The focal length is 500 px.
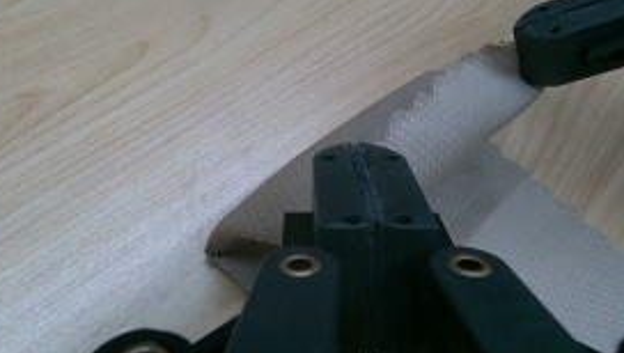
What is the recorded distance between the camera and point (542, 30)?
0.514ft

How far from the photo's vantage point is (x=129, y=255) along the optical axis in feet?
0.521

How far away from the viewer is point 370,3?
0.257 meters

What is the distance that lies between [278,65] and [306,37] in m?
0.024

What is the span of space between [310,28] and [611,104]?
6.32 inches

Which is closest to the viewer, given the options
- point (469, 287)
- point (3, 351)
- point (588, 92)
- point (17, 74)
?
point (469, 287)

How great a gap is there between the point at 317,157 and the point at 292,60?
12.0 cm

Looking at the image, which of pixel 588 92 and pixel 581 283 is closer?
pixel 581 283

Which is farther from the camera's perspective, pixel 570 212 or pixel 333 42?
pixel 333 42

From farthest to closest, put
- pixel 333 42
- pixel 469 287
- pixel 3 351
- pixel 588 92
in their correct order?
pixel 588 92
pixel 333 42
pixel 3 351
pixel 469 287

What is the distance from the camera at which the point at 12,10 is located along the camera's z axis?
0.659 ft

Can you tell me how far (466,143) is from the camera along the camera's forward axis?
0.156 m

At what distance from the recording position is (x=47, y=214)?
0.524 feet

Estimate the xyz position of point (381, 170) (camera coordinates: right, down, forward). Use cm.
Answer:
(1.4, -0.1, 10.0)

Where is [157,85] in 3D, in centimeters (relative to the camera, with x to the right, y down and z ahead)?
(-6.2, -3.6, 19.7)

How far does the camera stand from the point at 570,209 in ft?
0.686

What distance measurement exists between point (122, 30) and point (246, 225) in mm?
121

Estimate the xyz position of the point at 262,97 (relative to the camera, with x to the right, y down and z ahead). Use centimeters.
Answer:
(-2.1, -3.3, 20.6)

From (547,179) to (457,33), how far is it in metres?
0.091

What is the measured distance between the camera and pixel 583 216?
211 mm

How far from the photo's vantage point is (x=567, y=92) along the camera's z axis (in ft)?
0.832

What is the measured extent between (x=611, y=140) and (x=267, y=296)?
234 millimetres
